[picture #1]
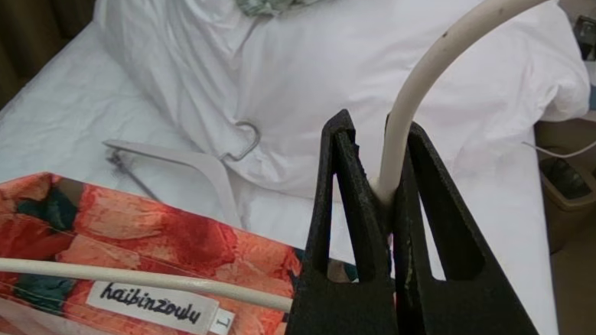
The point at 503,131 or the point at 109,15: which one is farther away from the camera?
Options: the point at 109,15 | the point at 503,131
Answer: the point at 109,15
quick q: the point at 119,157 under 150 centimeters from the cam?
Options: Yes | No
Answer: Yes
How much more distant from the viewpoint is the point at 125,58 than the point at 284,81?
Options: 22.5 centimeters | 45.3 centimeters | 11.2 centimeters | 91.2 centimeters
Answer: 22.5 centimeters
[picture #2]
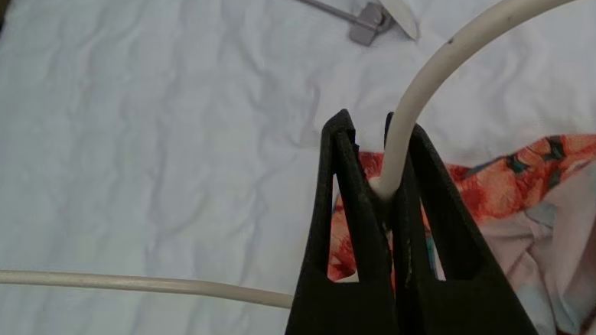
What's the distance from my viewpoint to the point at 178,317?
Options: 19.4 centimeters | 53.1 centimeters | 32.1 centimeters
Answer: 53.1 centimeters
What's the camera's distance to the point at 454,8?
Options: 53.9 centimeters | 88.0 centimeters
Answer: 53.9 centimeters
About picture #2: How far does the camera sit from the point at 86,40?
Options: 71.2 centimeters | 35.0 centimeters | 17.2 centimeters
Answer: 71.2 centimeters
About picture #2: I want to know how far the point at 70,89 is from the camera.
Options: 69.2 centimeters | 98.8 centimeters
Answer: 69.2 centimeters
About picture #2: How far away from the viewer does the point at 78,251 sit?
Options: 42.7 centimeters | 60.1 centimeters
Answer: 60.1 centimeters
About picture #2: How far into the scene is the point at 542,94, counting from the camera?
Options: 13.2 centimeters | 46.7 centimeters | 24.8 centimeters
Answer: 46.7 centimeters
